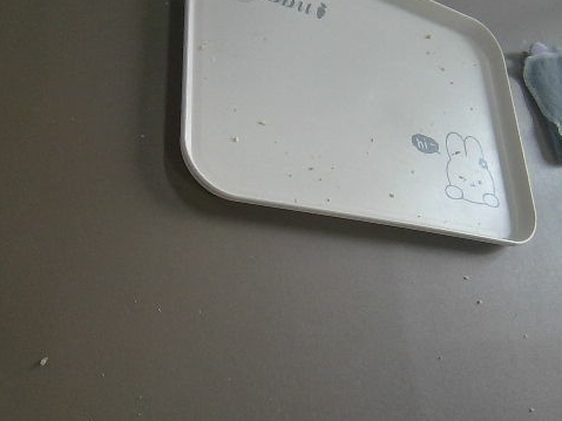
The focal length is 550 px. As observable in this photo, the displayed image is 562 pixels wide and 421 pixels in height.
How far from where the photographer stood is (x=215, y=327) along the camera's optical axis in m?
0.301

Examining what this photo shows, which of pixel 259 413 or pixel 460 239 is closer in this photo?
pixel 259 413

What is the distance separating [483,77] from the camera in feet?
1.657

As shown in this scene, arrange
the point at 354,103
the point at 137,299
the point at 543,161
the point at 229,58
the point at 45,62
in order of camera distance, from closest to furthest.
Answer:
1. the point at 137,299
2. the point at 45,62
3. the point at 229,58
4. the point at 354,103
5. the point at 543,161

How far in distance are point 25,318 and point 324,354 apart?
167 millimetres

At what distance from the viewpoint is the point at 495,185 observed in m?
0.459

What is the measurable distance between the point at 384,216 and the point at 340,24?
0.527ft

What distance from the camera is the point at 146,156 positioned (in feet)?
1.041

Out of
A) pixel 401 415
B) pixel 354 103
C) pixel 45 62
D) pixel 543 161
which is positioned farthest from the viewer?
pixel 543 161

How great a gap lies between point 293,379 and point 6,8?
10.39 inches

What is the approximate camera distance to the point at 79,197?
290 mm

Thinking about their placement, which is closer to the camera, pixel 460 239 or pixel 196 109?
pixel 196 109

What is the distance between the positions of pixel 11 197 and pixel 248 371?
0.153 metres

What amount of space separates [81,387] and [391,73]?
326 millimetres

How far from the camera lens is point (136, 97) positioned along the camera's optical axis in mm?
327

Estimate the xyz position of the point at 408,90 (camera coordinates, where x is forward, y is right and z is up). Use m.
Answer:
(0.447, 0.104, 0.097)

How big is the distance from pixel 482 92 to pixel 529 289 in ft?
0.595

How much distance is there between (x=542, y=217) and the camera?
479 millimetres

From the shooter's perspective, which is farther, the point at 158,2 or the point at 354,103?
the point at 354,103

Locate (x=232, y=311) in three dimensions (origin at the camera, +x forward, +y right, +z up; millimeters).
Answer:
(310, -27, -58)

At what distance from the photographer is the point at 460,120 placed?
0.467 metres

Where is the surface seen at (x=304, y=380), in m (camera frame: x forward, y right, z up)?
(0.316, 0.014, -0.099)

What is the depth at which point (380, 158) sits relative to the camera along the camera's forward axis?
0.405 m
